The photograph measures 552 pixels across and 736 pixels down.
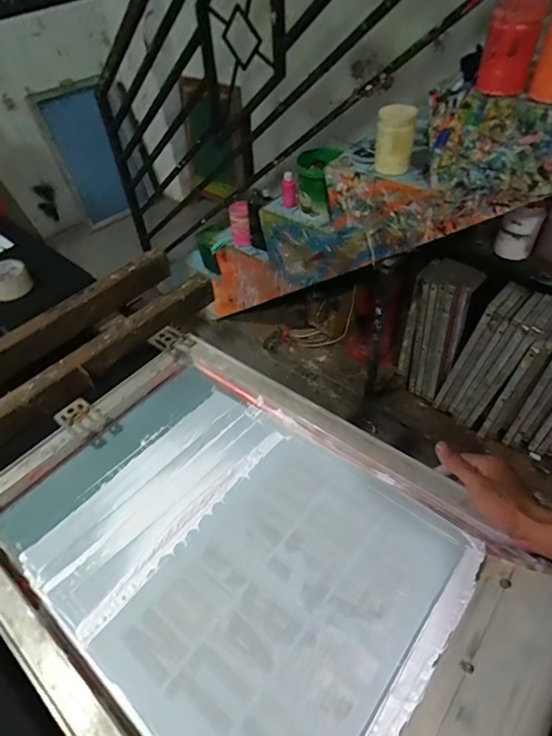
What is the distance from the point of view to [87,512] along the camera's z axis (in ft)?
2.039

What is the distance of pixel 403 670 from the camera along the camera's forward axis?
0.460 metres

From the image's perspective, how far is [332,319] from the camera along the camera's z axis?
188.0cm

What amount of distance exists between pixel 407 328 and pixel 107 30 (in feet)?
6.958

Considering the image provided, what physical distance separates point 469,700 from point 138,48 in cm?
278.1

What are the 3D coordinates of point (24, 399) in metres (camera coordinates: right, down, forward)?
(-0.408, 0.050, 0.737)

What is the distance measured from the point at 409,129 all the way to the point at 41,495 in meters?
1.056

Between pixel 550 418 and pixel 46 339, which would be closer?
pixel 46 339

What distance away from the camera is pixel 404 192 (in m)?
1.130

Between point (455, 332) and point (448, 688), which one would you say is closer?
point (448, 688)

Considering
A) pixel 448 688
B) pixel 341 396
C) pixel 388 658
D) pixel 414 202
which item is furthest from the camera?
pixel 341 396

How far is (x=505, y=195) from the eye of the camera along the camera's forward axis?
97.1 cm

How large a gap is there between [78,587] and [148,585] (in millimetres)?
87

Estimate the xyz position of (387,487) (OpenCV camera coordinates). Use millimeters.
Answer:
(149, 160, 610)

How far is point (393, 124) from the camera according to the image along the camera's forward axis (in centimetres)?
106.0

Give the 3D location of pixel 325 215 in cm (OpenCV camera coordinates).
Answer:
(15.0, -46.4, 138.5)

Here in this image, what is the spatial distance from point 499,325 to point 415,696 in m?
1.127

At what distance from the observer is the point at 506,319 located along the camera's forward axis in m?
1.316

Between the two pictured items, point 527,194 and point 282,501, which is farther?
point 527,194

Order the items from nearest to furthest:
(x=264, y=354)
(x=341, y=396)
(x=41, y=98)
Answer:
(x=341, y=396) < (x=264, y=354) < (x=41, y=98)

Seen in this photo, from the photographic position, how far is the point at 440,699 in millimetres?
426

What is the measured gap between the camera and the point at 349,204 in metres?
1.248

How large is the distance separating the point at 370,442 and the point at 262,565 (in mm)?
217
